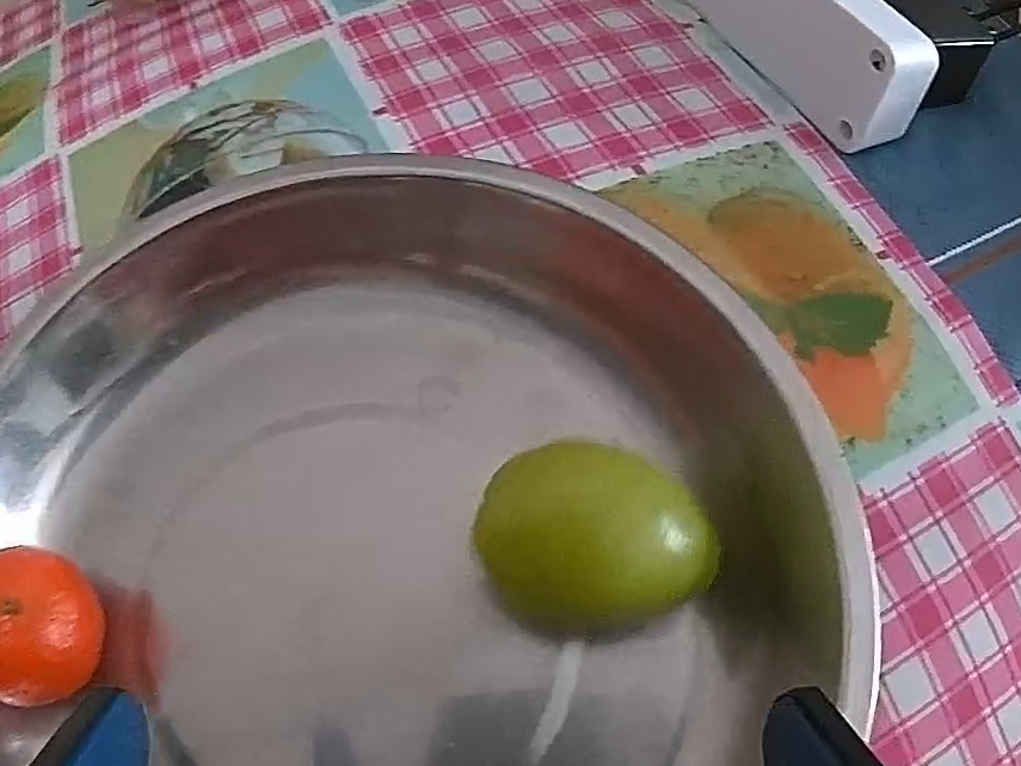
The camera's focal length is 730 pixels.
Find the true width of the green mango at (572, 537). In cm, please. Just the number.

4.5

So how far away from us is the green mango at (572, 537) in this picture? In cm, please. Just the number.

14.3

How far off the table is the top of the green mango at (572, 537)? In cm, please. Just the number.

3.3

